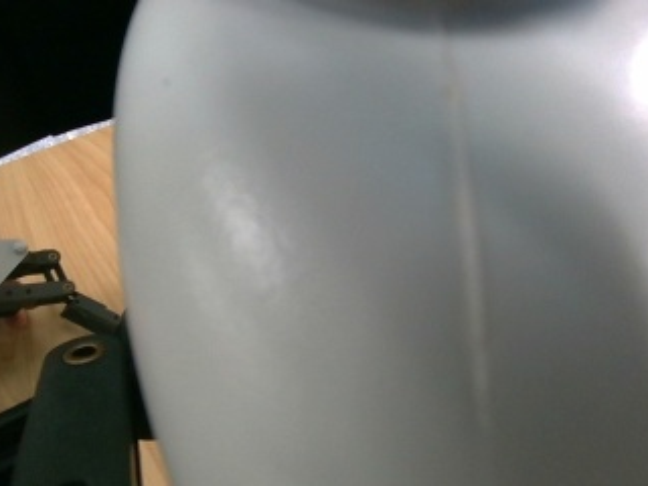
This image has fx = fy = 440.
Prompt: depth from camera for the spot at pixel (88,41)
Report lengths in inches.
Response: ~41.2 inches

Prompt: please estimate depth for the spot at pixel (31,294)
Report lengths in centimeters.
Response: ~25.3 centimeters

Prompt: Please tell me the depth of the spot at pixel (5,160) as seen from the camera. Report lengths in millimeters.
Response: ~1119 millimeters

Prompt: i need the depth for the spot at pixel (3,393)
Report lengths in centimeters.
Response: ~27.0 centimeters

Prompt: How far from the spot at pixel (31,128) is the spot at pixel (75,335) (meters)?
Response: ~1.091 meters

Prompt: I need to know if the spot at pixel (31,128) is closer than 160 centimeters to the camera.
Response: Yes

